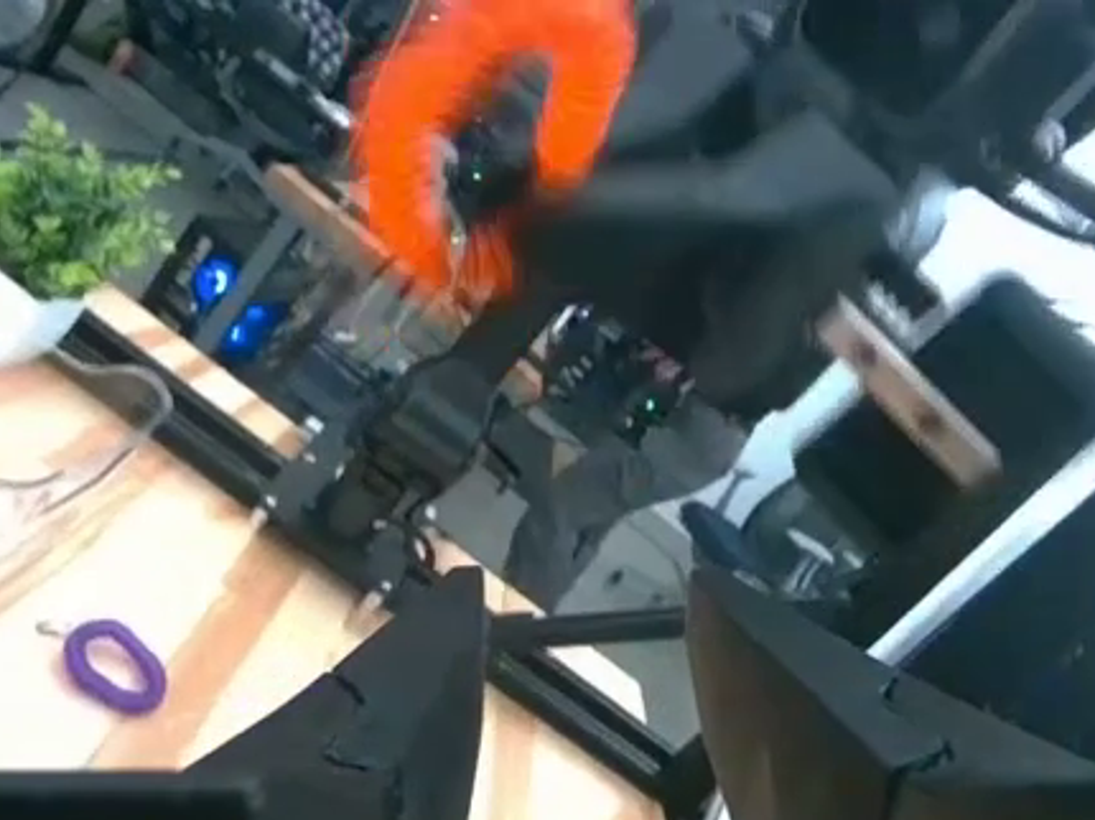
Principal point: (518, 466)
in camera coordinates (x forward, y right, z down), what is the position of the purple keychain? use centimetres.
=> [41.8, -19.7, 12.0]
